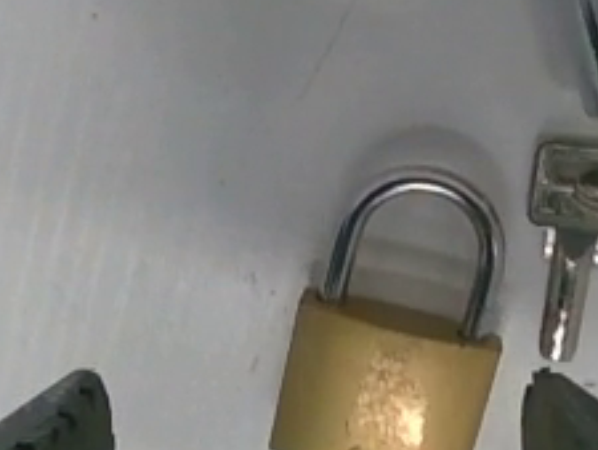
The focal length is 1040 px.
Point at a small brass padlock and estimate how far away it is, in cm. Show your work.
Location: (386, 384)
Endpoints: (300, 302), (501, 352)
Size in pixels = sqrt((501 - 300)^2 + (352 - 302)^2) = 207 px
Physical size ≈ 3.7 cm
Depth = focal length * physical size / size in pixels = 1040 * 3.7 / 207 = 18.6 cm
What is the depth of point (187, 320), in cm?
19.9
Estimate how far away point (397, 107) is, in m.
0.18
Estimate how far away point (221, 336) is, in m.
0.20
